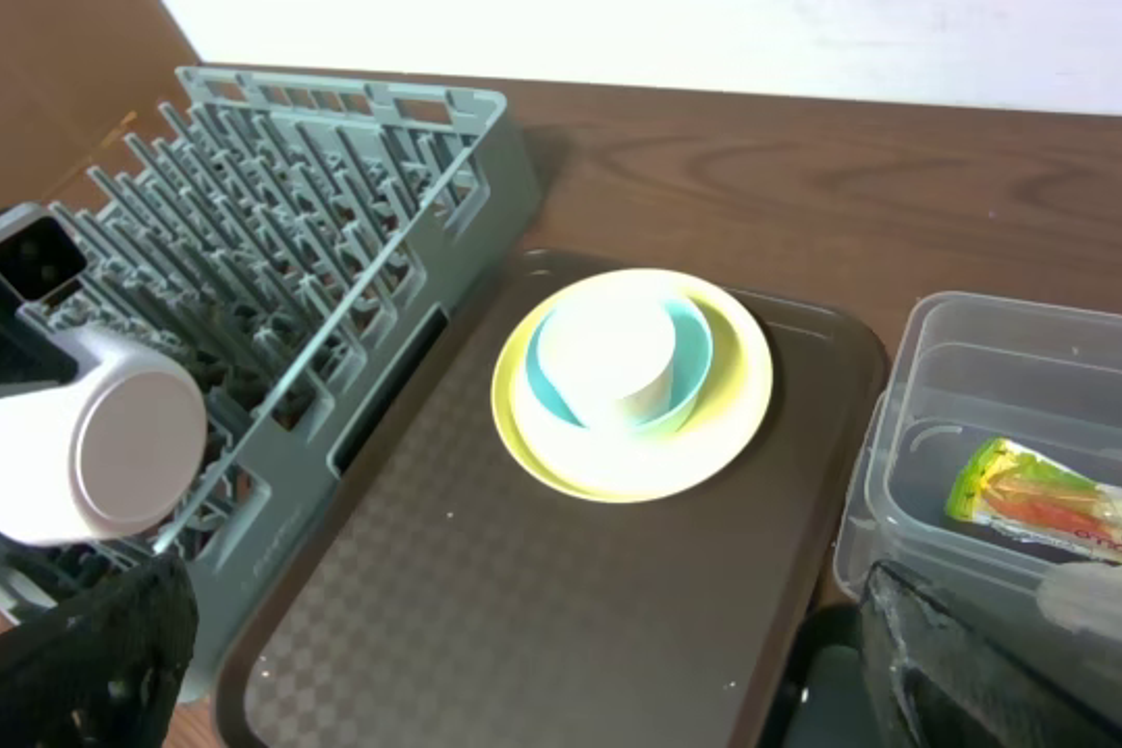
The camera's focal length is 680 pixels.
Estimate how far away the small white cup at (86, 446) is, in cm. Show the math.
True size ≈ 8.7 cm
Edges: (36, 392), (157, 521)
Size in the image = sqrt((157 - 36)^2 + (521 - 392)^2) = 177 px
Depth = focal length * true size / size in the image = 680 * 8.7 / 177 = 33.4 cm
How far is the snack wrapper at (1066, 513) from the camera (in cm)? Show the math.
True size ≈ 3.7 cm
Edges: (1056, 545), (1079, 474)
Size in the image = sqrt((1079 - 1056)^2 + (545 - 474)^2) = 75 px
Depth = focal length * true size / size in the image = 680 * 3.7 / 75 = 33.5 cm
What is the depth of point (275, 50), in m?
0.905
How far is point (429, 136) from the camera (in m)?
0.591
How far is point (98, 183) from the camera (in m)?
0.661
